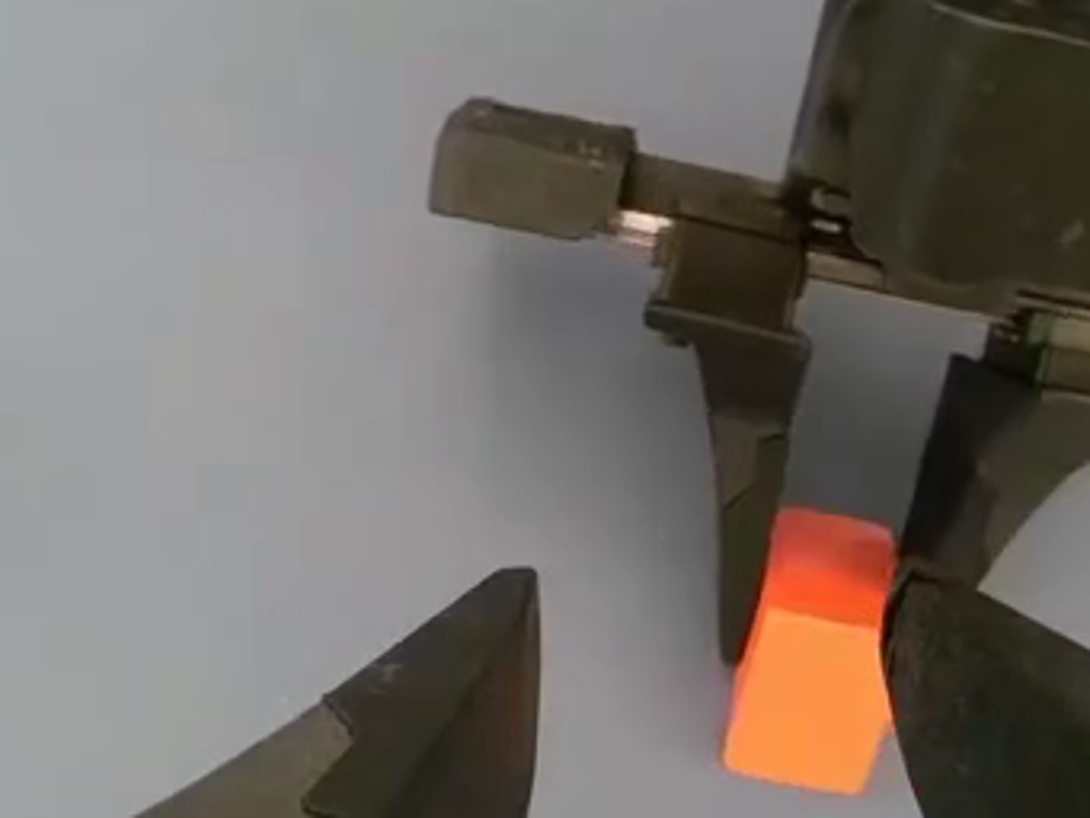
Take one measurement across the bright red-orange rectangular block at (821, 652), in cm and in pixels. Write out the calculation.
True size ≈ 5.4 cm
Endpoints: (798, 783), (846, 519)
Size in pixels = √((846 − 798)² + (783 − 519)²) = 268 px
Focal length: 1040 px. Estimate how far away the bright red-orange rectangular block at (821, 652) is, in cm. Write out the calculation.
Depth = focal length × true size / size in pixels = 1040 × 5.4 / 268 = 21.0 cm
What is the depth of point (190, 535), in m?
0.216
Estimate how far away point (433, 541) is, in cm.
22.1
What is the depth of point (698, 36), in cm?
26.8
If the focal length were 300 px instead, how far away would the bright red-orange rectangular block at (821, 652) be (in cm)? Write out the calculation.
Depth = focal length × true size / size in pixels = 300 × 5.4 / 268 = 6.0 cm
